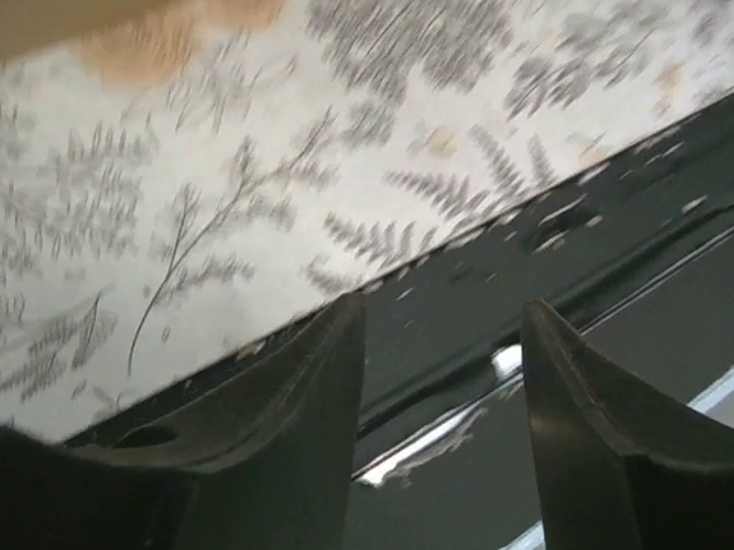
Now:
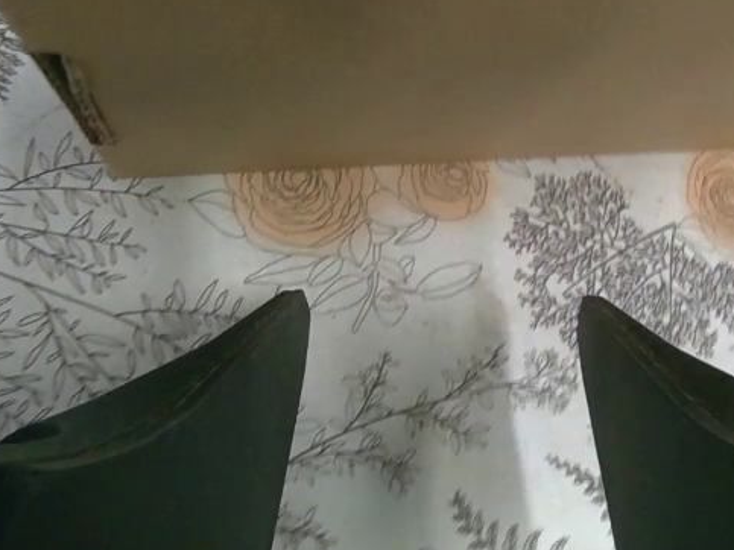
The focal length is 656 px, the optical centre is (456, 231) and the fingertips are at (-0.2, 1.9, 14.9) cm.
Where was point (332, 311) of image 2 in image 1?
[195, 121]
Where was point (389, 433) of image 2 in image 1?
[268, 191]
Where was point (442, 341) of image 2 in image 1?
[284, 117]
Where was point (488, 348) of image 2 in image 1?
[321, 111]
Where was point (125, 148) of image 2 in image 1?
out of view
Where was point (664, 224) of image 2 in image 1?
out of view
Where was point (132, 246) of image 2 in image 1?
[24, 118]
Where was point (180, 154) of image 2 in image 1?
[26, 31]
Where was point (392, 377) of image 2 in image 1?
[257, 153]
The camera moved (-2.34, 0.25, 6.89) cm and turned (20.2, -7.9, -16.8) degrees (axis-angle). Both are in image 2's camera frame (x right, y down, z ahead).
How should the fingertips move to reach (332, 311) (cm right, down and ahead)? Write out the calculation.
In image 1: (195, 121)
Lens distortion: small, but the shift is too small to rely on once the turn is undone
Depth ≈ 16.9 cm
Right of the camera = (x − centre x) × depth / focal length = (332 − 456) × 16.9 / 656 = -3.2 cm
Down from the camera = (y − centre y) × depth / focal length = (311 − 231) × 16.9 / 656 = 2.1 cm
From the fingertips = (right, down, depth) − fingertips = (-3.2, 2.1, 16.9) − (-0.2, 1.9, 14.9) = (-3.0, 0.2, 2.0) cm
Would the fingertips close on that exact spot? maybe
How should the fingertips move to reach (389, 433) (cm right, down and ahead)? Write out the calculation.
In image 1: (268, 191)
Lens distortion: small
With the camera's turn undone = (268, 191) rotated by (-20.2, 7.9, 16.8) degrees = (344, 382)
Shift in y = 382 − 433 = -51 px
Pixels from centre = 382 − 231 = 151 px
Depth = (focal length × move down − pixels from centre × move ahead) / shift = (656 × 0.25 − 151 × 6.89) / (-51) = (164 − 1040.39) / (-51) = -876.39 / (-51) = 17.2 cm
Right of the camera = (x − centre x) × depth / focal length = (389 − 456) × 17.2 / 656 = -1.8 cm
Down from the camera = (y − centre y) × depth / focal length = (433 − 231) × 17.2 / 656 = 5.3 cm
From the fingertips = (right, down, depth) − fingertips = (-1.8, 5.3, 17.2) − (-0.2, 1.9, 14.9) = (-1.6, 3.4, 2.3) cm
Would the fingertips close on that exact spot? no
